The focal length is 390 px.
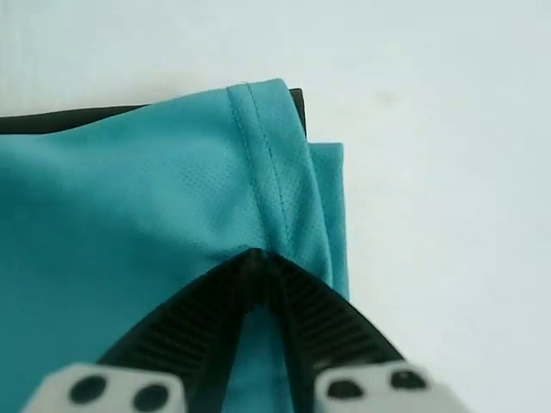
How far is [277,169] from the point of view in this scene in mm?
135

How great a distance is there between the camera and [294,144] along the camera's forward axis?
5.34 inches

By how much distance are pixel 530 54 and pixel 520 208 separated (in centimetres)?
9.7

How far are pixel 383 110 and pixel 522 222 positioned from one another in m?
0.10

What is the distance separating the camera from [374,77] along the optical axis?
20.9 centimetres

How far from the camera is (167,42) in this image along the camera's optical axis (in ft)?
0.61

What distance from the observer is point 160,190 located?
5.18 inches

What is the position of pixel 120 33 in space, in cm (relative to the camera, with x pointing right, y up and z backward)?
(-7.7, 8.2, -18.3)

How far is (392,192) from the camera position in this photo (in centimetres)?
20.1

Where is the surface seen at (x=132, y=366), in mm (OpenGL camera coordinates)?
(-32, -33, -82)

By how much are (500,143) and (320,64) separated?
0.11 metres

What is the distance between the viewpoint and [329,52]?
206 mm

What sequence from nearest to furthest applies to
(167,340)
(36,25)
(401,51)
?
(167,340) → (36,25) → (401,51)

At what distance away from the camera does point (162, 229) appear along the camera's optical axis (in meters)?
0.13

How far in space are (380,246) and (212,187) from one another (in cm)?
9.9

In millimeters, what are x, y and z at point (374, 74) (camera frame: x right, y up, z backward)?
(48, 71, -210)

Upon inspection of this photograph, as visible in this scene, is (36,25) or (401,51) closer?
(36,25)

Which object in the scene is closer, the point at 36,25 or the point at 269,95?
the point at 269,95

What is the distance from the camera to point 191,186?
0.13 m

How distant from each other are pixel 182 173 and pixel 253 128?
1.14 inches

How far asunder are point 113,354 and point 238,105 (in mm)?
87

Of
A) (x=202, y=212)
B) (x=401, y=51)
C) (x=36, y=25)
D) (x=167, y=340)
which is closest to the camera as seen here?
(x=167, y=340)

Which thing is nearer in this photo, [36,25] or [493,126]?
[36,25]
